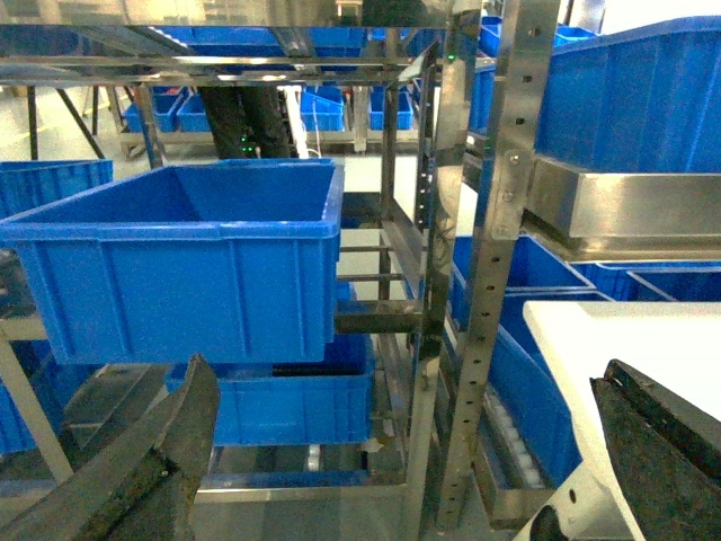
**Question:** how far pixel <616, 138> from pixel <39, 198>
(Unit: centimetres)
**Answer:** About 112.8 centimetres, straight-line.

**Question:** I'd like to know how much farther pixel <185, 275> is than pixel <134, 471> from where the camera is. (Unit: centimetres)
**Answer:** Approximately 40.9 centimetres.

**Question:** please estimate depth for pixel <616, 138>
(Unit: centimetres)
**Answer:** Pixel <616, 138> sits about 55.8 centimetres away.

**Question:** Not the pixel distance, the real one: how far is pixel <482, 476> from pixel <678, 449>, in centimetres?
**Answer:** Around 89.4 centimetres.

